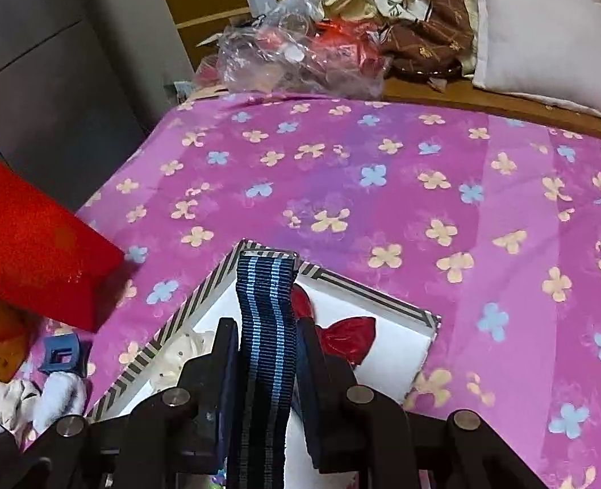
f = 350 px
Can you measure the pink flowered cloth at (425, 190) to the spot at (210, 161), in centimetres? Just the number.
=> 35
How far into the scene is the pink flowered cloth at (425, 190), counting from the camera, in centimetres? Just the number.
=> 44
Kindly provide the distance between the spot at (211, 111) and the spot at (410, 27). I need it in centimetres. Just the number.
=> 50
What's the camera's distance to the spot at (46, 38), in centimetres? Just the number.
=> 78
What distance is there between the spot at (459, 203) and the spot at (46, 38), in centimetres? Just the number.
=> 127
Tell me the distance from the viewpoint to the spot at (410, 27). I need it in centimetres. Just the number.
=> 67
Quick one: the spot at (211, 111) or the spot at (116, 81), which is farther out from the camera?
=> spot at (116, 81)
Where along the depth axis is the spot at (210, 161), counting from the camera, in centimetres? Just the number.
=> 57
